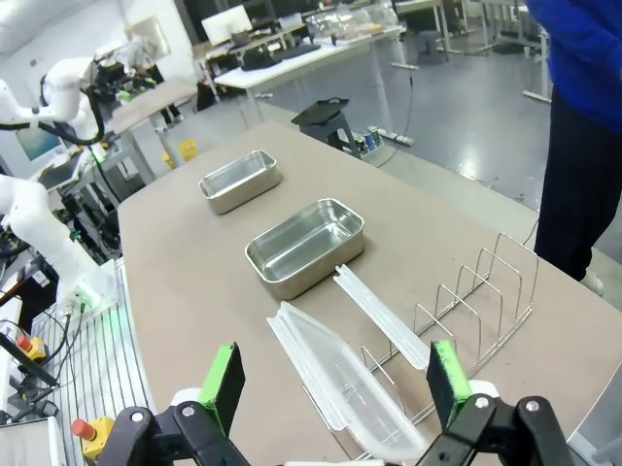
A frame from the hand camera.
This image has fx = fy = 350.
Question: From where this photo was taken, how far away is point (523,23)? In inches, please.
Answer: 128.9 inches

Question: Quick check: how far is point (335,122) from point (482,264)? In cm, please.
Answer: 201.7 centimeters

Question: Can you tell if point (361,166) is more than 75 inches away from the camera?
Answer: no

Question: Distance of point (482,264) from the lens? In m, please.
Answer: 0.483 meters

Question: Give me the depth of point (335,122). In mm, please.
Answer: 2310 millimeters

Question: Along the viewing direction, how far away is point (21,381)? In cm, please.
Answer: 69.8 centimeters

